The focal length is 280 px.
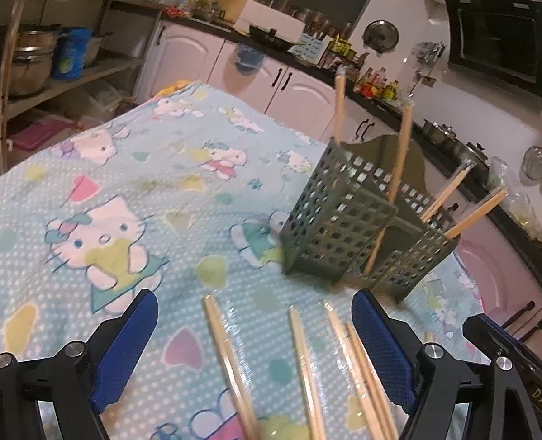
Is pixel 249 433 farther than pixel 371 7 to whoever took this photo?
No

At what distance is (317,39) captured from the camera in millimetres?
1847

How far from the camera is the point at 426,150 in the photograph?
0.89 metres

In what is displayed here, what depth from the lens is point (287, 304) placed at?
0.24 meters

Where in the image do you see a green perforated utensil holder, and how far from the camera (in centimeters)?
(348, 214), 24.0 centimeters

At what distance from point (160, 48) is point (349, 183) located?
1.66 meters

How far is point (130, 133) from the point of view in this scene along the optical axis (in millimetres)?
326

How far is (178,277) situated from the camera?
203mm

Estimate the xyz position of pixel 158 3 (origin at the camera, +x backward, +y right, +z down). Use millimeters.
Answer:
(-1080, -586, -1178)

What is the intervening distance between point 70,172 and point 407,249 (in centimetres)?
35.6

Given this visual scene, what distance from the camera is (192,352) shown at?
16.2 cm

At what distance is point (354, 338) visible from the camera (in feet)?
0.78

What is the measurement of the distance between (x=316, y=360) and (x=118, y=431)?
0.507 ft

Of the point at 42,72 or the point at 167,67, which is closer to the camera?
the point at 42,72

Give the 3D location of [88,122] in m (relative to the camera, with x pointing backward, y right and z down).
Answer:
(-1.025, -0.830, -0.455)

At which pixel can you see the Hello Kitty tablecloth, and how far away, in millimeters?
(82, 205), 204 millimeters

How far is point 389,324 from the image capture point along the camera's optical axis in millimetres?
85

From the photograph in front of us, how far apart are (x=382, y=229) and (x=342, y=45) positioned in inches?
84.57

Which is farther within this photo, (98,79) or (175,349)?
(98,79)
